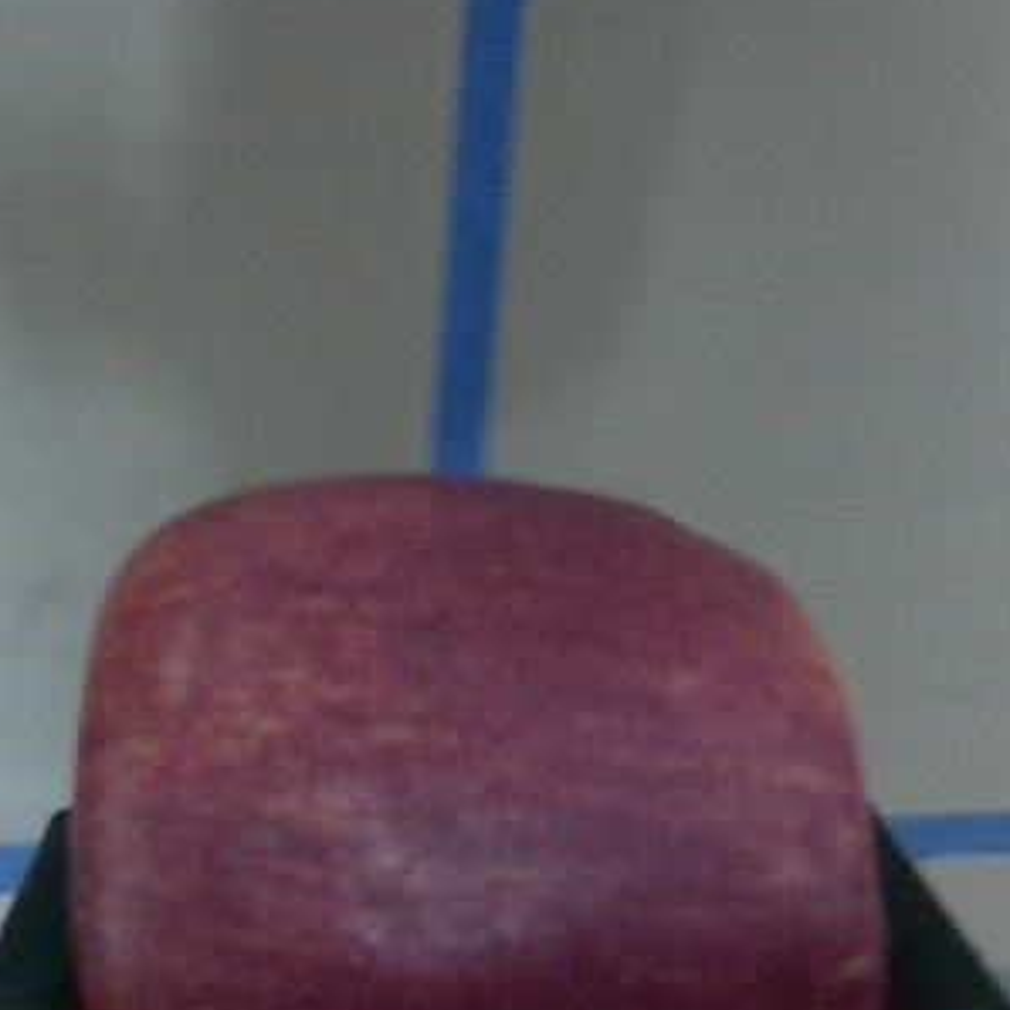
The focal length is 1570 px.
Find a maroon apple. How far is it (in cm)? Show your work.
Location: (469, 798)
Edge pixels: (79, 798), (862, 798)
Apparent size = 862 − 79 = 783 px
True size ≈ 6.8 cm
Distance = focal length × true size ÷ apparent size = 1570 × 6.8 ÷ 783 = 13.6 cm
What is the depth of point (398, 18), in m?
0.25
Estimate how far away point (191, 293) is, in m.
0.26
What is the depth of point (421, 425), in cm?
26.8
